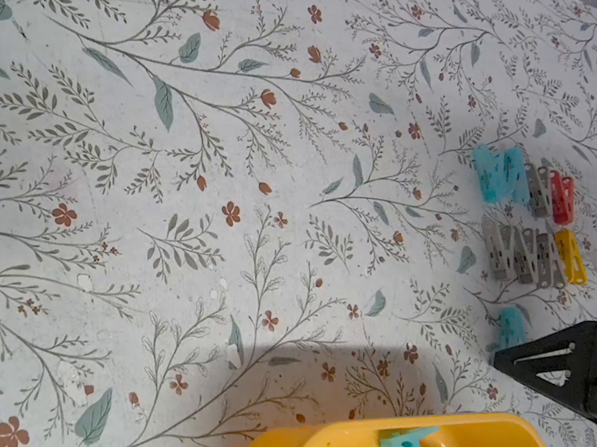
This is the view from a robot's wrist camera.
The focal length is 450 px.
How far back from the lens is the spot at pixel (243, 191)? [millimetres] Approximately 361 millimetres.
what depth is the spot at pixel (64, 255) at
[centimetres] 25.3 centimetres or so.
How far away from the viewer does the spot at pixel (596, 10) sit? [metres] Roughly 0.854 metres from the viewpoint.
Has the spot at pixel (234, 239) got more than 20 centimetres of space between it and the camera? yes
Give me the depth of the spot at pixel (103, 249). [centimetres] Depth: 27.1 centimetres.
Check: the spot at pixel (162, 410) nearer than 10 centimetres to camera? no
